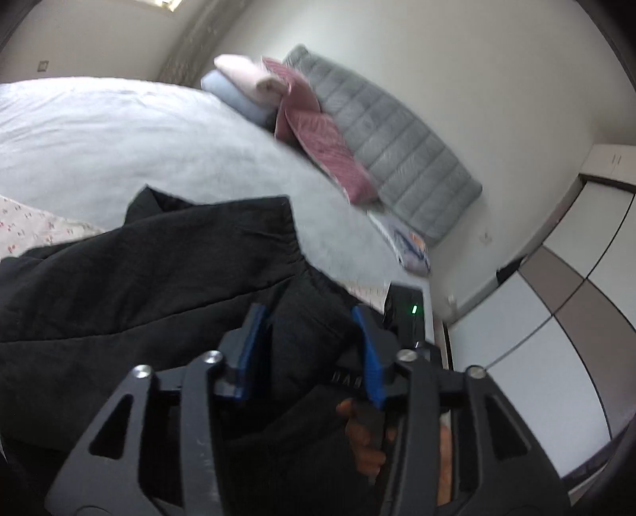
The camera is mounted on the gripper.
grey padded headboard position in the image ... (x=398, y=147)
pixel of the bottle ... not found
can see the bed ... 1
